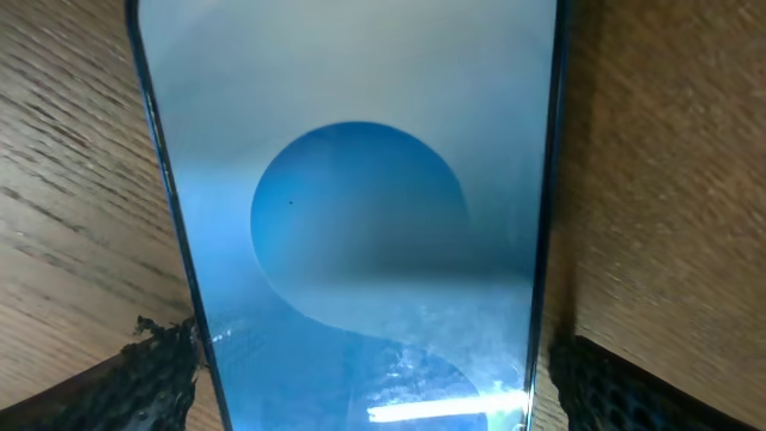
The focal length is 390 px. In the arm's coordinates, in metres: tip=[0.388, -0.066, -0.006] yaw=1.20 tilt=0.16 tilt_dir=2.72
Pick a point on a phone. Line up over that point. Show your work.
Phone: pixel (372, 389)
Where the gripper would land: (379, 353)
Gap right in the picture: about -0.002 m
Gap up in the picture: about -0.009 m
Picture right, in the arm's axes = (cos(yaw), sin(yaw)) = (cos(1.20), sin(1.20)) = (0.362, 0.932)
Picture up, in the arm's axes = (-sin(yaw), cos(yaw)) = (-0.932, 0.362)
Move = gap right * picture right + gap up * picture up = -0.002 * (0.362, 0.932) + (-0.009) * (-0.932, 0.362) = (0.008, -0.005) m
Target = tip + move = (0.388, -0.066) + (0.008, -0.005) = (0.396, -0.071) m
Distance to move = sqrt(0.008^2 + (-0.005)^2) = 0.009 m
Lined up before the move (within 0.02 m)? 0.009 < 0.02, so yes
